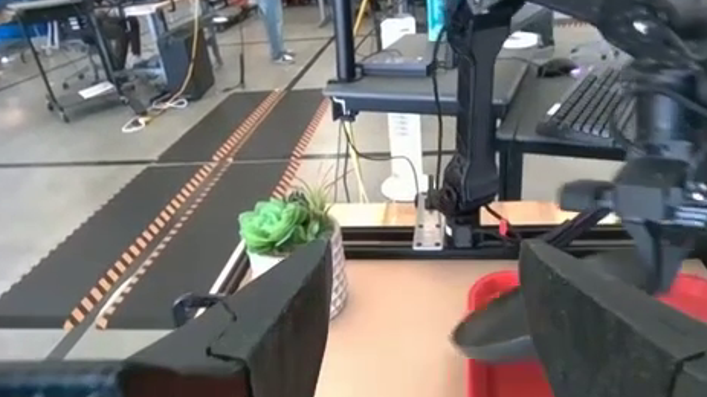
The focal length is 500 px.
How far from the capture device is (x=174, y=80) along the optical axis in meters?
4.770

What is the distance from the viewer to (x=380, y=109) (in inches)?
48.60

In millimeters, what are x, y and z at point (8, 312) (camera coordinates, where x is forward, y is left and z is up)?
(2320, 1544, -508)

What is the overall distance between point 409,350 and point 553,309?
596mm

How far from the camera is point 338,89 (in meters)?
1.283

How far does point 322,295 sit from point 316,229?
62.0 centimetres

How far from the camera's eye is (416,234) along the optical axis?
85.0 centimetres

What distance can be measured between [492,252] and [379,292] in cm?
19.6

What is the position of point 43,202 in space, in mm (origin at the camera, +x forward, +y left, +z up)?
(3225, 1952, -21)

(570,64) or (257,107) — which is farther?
(257,107)

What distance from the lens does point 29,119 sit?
15.295 ft

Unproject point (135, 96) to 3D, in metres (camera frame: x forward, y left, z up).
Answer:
(4.601, 1.992, 0.932)

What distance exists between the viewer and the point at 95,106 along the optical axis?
4763 mm

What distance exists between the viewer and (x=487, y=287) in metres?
0.715

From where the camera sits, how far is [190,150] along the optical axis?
364.5 cm

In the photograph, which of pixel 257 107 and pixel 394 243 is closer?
pixel 394 243

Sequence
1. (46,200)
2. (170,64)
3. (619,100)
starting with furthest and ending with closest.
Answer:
(170,64) > (46,200) > (619,100)

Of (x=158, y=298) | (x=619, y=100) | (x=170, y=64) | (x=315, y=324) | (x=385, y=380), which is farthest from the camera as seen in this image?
(x=170, y=64)

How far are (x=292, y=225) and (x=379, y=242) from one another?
0.753 ft

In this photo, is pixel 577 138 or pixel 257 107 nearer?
pixel 577 138

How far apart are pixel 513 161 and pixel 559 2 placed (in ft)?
2.204

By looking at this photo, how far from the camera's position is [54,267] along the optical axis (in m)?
2.587

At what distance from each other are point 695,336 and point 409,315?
2.172ft
